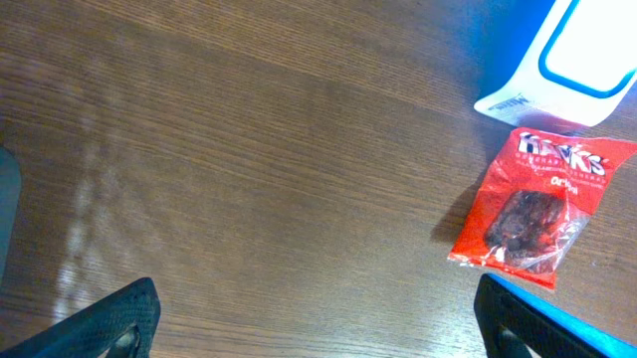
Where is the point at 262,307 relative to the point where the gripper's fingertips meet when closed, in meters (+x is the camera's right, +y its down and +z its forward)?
(-0.053, 0.088, 0.210)

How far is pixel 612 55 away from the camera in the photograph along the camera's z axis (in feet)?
0.78

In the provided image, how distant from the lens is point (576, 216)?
0.27 metres

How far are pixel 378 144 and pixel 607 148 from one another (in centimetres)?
19.6

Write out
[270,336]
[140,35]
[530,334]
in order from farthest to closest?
[270,336] > [140,35] > [530,334]

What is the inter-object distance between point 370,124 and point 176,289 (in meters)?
0.23

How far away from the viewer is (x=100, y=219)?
0.926ft

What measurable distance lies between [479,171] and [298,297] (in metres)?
0.21

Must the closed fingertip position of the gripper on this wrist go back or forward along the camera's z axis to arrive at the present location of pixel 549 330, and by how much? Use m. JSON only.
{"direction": "back", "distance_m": 0.029}

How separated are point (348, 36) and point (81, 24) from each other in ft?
0.74

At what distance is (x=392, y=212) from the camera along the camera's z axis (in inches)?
12.18

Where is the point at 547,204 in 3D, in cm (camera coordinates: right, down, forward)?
(19.5, 2.1, 27.3)

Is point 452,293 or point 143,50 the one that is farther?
point 452,293

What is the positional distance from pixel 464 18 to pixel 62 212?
40.1 cm

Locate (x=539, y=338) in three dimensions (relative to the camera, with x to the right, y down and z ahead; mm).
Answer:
(47, 34, 68)

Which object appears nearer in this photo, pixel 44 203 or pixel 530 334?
pixel 530 334

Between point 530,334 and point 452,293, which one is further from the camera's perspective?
point 452,293

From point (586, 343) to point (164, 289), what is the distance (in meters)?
0.31

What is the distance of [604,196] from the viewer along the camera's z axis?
1.090ft

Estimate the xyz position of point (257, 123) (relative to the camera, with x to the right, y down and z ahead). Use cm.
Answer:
(-5.5, -5.0, 28.8)

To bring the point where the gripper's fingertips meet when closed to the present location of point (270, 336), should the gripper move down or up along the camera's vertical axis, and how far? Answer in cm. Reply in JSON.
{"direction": "down", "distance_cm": 11.7}

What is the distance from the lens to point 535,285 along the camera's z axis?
333 millimetres

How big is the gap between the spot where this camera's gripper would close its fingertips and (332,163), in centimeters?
21.0

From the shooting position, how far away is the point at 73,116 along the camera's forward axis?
272mm

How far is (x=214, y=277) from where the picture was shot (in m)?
0.30

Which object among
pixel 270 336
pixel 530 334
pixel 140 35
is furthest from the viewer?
pixel 270 336

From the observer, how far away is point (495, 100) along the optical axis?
0.28 meters
